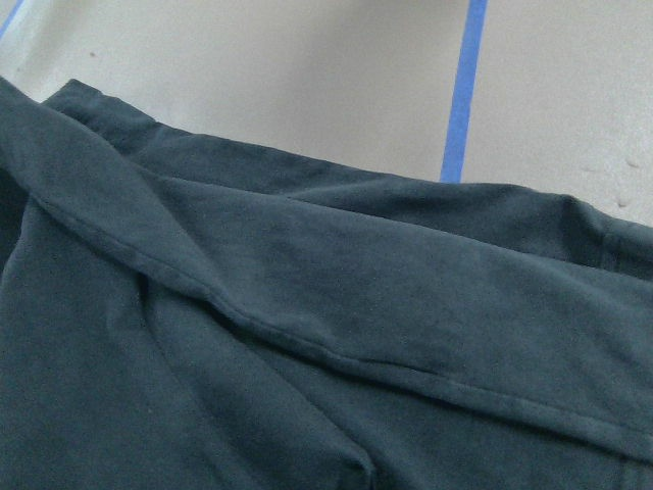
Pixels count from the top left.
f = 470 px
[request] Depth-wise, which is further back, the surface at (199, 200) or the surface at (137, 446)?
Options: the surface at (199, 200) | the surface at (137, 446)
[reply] the surface at (199, 200)
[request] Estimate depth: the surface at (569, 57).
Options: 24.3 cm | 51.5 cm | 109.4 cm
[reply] 24.3 cm
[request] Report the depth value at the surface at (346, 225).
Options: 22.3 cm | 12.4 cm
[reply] 22.3 cm
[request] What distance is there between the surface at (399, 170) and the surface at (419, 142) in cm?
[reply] 1.9 cm
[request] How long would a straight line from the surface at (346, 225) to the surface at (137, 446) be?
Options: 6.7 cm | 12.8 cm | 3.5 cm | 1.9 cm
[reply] 12.8 cm
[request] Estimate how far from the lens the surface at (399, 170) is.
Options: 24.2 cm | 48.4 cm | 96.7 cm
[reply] 24.2 cm
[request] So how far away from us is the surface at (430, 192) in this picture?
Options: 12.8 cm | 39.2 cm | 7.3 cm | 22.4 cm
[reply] 22.4 cm
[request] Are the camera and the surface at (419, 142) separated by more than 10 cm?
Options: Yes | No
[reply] Yes
